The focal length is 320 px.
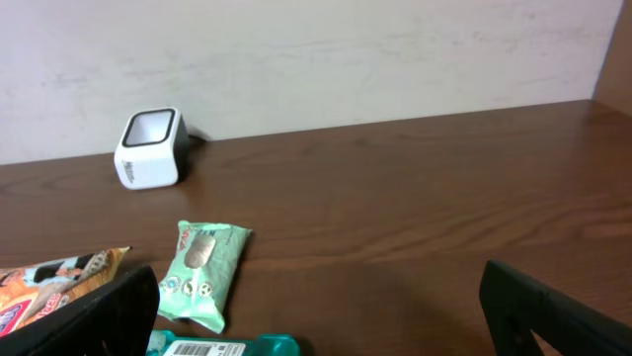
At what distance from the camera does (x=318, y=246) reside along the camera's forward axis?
0.343 meters

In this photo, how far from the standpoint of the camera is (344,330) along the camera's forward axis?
10.19 inches

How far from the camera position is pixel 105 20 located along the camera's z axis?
503 millimetres

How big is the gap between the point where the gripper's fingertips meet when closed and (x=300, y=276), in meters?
0.226

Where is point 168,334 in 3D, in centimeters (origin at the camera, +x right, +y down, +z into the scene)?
(-10.9, 11.9, 23.9)

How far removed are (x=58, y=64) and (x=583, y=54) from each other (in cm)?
90.0

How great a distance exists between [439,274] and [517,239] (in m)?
0.098

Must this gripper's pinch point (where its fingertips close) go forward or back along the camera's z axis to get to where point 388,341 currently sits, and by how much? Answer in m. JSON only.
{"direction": "forward", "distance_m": 0.152}

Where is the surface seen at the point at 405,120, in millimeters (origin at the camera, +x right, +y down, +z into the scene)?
(175, -107, 608)

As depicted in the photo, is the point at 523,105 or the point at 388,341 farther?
the point at 523,105

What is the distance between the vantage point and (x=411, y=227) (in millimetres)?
355

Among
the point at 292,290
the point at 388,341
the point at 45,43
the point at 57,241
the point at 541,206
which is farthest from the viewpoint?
the point at 45,43

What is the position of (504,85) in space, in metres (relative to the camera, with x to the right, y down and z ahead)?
(0.347, -0.165, 0.578)

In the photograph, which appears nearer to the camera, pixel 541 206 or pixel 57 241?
pixel 541 206

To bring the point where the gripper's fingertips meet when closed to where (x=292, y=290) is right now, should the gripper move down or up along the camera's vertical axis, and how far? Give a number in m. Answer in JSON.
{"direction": "down", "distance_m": 0.071}

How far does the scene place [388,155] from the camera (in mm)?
500

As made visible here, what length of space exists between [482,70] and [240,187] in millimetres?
463

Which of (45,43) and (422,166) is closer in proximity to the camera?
(422,166)

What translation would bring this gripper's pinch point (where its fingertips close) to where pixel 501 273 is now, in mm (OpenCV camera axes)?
(52, -8, -8)

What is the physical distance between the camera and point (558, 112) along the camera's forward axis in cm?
56.8

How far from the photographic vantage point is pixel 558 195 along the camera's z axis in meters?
0.376

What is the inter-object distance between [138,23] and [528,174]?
2.026 ft

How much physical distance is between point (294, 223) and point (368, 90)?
1.022 ft

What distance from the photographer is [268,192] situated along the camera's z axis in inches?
17.56

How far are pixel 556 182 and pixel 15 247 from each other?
0.683 m

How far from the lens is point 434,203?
387mm

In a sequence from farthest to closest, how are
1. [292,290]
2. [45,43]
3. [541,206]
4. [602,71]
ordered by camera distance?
[602,71] → [45,43] → [541,206] → [292,290]
